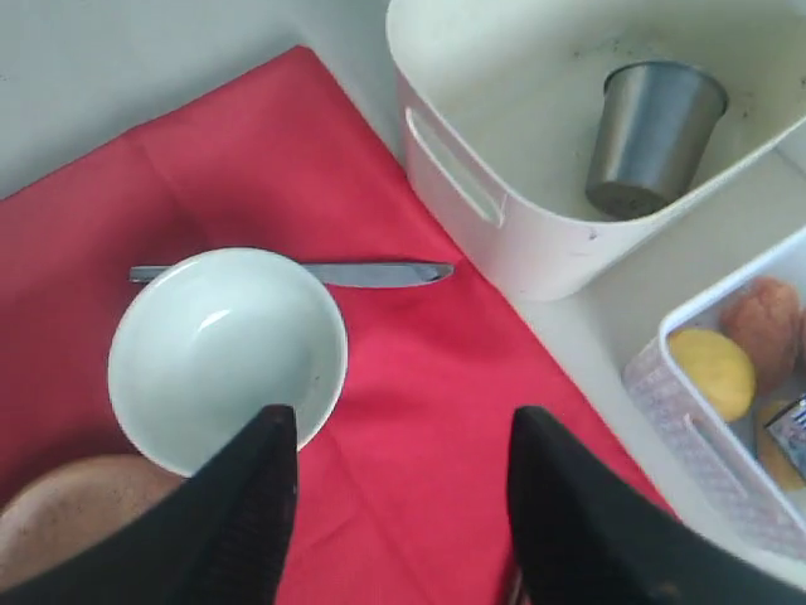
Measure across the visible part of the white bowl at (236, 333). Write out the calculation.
Real size ≈ 12.7 cm
Edge pixels: (108, 386), (344, 327)
Size in pixels = √((344 − 108)² + (386 − 327)²) = 243 px
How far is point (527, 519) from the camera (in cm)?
10.5
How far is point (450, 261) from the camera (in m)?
0.405
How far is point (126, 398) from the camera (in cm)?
33.4
